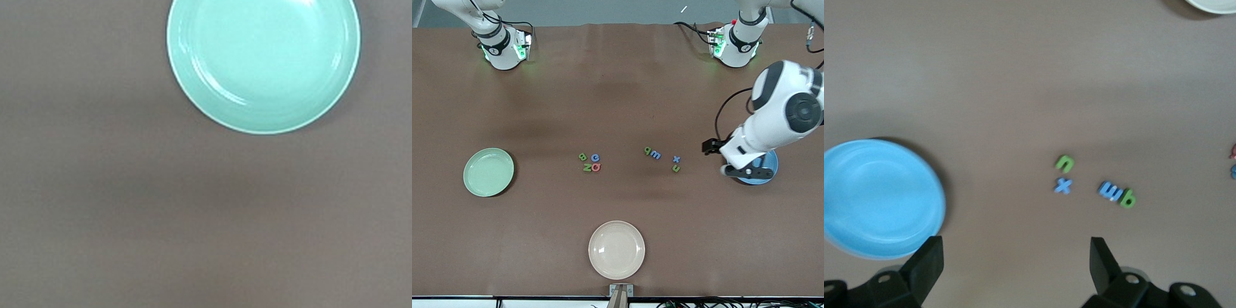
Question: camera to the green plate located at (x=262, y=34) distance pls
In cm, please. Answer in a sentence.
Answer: Its depth is about 59.7 centimeters.

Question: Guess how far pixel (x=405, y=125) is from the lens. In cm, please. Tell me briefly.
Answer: About 59.4 centimeters.

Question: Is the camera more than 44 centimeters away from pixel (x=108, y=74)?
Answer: Yes.

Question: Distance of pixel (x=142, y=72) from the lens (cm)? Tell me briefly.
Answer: Maybe 63.7 centimeters.

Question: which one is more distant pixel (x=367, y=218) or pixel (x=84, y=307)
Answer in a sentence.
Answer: Pixel (x=84, y=307), it's more distant.

